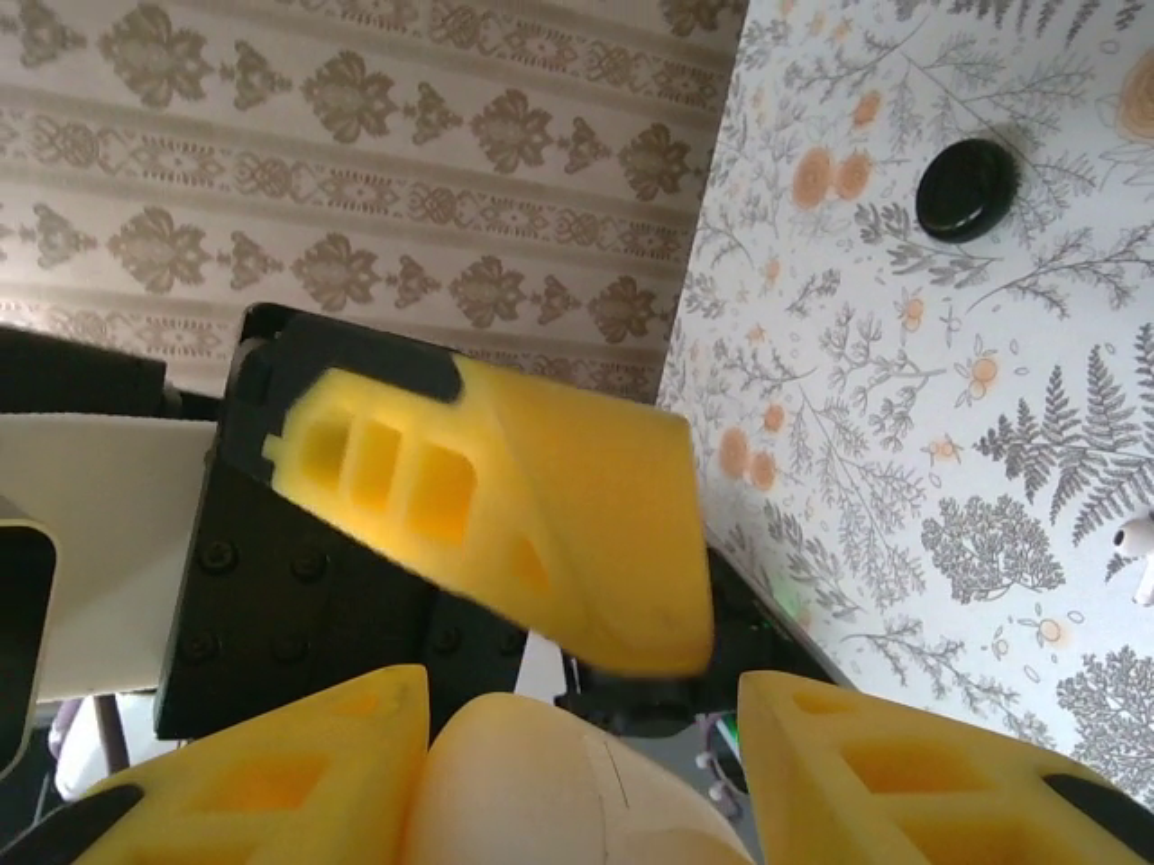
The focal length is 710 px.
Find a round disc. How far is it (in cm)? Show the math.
Position in the image: (965, 190)
Edge pixels: (925, 170), (1008, 212)
Apparent size = sqrt((1008 - 925)^2 + (212 - 170)^2) = 93 px
Physical size: about 4.7 cm
Depth = focal length * physical size / apparent size = 710 * 4.7 / 93 = 35.9 cm
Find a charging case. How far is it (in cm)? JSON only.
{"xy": [541, 793], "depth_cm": 7.7}
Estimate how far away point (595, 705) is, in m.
0.427
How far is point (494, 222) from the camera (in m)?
0.635
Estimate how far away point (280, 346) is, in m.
0.112
